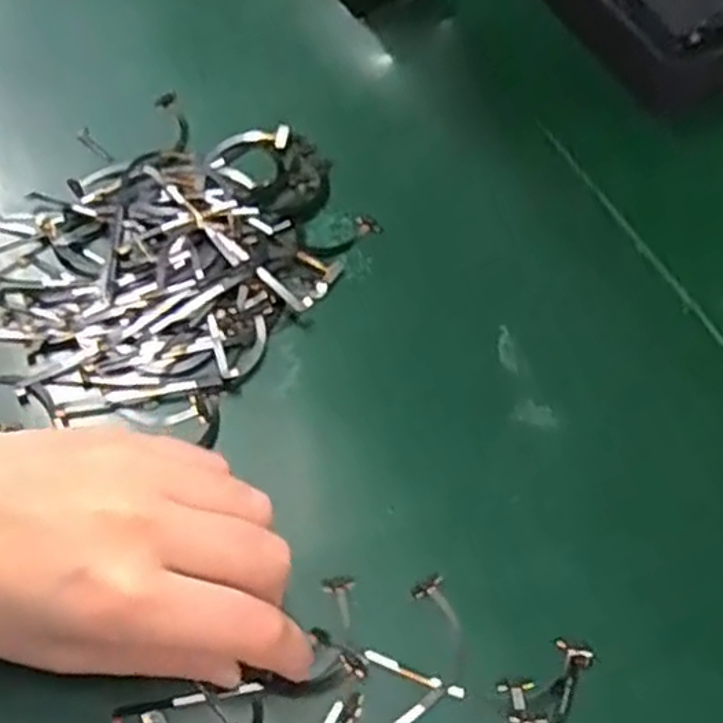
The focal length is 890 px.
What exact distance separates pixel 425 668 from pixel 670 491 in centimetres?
11.7

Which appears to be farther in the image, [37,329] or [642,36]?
[642,36]

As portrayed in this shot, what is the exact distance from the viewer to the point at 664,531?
32.7 centimetres

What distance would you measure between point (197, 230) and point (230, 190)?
2.6 centimetres

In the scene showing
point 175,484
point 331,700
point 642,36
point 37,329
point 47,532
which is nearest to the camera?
point 47,532

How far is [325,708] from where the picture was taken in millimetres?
266

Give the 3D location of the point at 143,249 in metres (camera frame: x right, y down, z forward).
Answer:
(-0.086, -0.043, 0.346)

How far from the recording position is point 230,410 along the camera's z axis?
31.9cm

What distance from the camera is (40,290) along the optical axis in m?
0.335

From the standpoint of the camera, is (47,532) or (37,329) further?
(37,329)

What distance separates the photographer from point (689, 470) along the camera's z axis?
34.1 cm

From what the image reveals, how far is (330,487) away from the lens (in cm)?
30.9

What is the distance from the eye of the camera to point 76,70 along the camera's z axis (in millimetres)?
429

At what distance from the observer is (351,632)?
0.279 metres

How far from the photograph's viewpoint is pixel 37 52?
0.424m

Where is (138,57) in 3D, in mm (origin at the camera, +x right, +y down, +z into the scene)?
(-106, -140, 426)

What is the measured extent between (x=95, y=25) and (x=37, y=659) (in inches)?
12.76

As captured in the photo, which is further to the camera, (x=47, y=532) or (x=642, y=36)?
(x=642, y=36)

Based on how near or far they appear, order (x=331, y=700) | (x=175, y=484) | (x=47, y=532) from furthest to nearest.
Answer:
(x=331, y=700), (x=175, y=484), (x=47, y=532)

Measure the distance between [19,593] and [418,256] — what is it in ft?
0.710

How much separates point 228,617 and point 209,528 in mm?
25

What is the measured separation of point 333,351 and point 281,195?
7.2 cm

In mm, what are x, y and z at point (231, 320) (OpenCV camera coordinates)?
(-49, -14, 334)
